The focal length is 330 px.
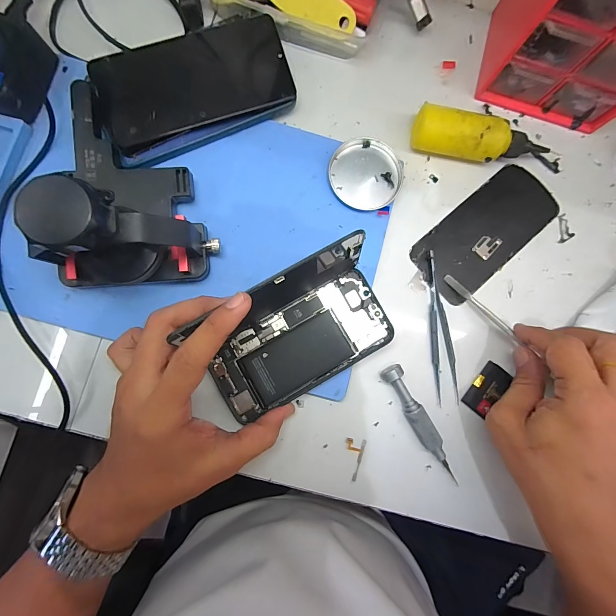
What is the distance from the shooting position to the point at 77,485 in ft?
0.762

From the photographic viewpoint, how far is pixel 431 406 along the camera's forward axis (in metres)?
0.285

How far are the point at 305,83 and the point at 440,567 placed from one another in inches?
22.29

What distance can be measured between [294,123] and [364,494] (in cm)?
33.2

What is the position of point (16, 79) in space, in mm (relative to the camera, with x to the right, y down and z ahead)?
(-228, -179, 259)

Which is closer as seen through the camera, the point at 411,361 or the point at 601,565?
the point at 601,565

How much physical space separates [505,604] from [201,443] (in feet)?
1.730

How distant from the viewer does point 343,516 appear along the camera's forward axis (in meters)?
0.344

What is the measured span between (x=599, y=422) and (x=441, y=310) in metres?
0.129

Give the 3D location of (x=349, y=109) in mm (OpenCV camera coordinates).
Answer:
(39, -188, 314)

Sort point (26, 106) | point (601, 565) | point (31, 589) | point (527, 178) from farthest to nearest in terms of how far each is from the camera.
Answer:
1. point (527, 178)
2. point (26, 106)
3. point (31, 589)
4. point (601, 565)

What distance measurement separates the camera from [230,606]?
246mm

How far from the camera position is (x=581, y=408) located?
19.7 cm

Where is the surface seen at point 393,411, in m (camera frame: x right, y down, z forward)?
(0.073, 0.089, 0.284)

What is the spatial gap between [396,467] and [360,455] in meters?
0.033

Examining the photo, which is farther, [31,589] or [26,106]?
[26,106]

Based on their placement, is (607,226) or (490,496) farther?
(607,226)

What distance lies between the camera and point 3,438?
351mm

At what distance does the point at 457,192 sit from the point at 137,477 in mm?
341

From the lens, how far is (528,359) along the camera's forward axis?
26.1 centimetres

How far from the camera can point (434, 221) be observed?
30.6 centimetres

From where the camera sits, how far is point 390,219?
0.303 m

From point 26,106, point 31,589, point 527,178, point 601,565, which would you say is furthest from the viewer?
point 527,178
